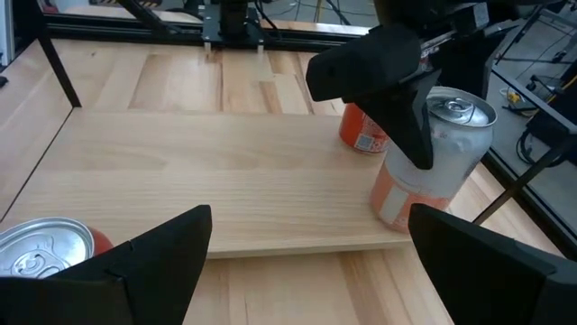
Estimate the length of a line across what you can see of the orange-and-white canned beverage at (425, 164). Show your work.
Physical size ≈ 13.5 cm
Endpoints: (383, 223), (476, 95)
Size in the image = √((476 - 383)² + (223 - 95)²) = 158 px
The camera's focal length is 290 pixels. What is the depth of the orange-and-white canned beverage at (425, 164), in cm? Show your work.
Depth = focal length × physical size / size in the image = 290 × 13.5 / 158 = 24.8 cm
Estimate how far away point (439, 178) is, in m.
0.233
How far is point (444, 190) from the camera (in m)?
0.240
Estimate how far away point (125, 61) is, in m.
0.522
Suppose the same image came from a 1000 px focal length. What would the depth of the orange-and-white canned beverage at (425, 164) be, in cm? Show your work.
Depth = focal length × physical size / size in the image = 1000 × 13.5 / 158 = 85.4 cm
